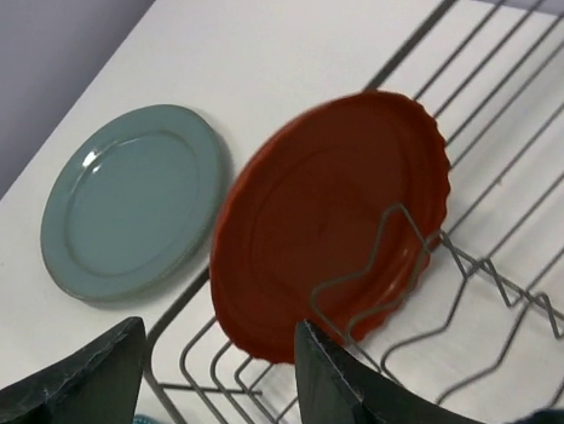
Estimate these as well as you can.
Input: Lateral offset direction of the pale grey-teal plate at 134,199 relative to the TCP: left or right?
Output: left
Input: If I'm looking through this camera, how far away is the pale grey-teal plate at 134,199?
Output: 48.7 centimetres
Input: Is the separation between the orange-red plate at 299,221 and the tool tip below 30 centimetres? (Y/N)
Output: Y
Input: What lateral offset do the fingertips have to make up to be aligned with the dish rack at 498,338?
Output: right by 17.4 centimetres
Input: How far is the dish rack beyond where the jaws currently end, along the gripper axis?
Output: 8.1 centimetres
